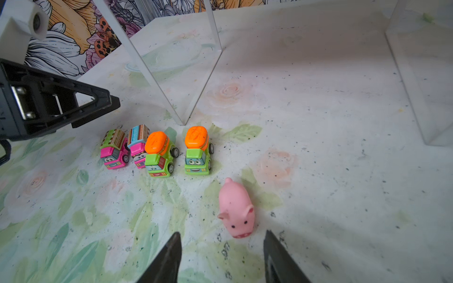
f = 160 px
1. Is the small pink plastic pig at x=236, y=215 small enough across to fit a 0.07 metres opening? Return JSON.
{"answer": true}
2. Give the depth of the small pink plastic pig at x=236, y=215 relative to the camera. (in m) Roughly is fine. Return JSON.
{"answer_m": 0.14}
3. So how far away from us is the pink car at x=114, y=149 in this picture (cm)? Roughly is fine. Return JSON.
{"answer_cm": 22}
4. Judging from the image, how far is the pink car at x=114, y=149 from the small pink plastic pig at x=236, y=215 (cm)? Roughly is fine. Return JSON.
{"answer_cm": 19}
